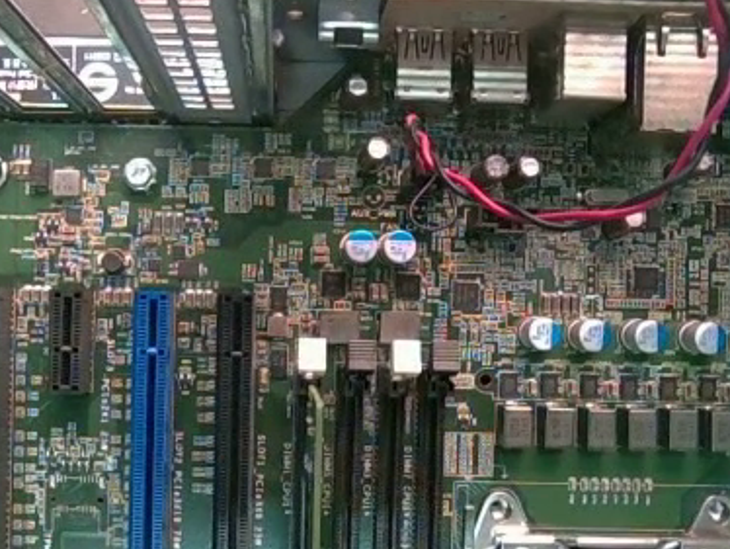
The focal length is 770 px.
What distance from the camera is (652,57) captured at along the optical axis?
177 millimetres

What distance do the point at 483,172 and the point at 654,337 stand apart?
59 mm

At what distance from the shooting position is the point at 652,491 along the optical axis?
202 millimetres

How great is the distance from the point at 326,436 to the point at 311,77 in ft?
0.298

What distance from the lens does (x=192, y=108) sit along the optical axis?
0.180 metres

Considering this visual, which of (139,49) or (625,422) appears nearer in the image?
(139,49)

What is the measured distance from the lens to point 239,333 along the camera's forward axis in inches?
7.42

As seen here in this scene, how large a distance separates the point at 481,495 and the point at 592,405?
0.036 metres

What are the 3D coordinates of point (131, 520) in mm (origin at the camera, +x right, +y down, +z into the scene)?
(-57, 60, 181)

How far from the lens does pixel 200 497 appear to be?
190 mm

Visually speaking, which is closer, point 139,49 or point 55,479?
point 139,49

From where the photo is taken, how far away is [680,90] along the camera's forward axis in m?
0.177

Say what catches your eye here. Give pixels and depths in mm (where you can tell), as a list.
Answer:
- white latches [313,354]: 175 mm
- red wire [582,217]

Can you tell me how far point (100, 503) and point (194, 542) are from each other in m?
0.026

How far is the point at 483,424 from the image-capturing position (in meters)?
0.198

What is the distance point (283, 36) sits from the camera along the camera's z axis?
0.587 feet

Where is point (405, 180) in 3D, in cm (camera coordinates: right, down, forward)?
(1.0, -2.4, 19.9)

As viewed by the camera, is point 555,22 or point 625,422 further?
point 625,422
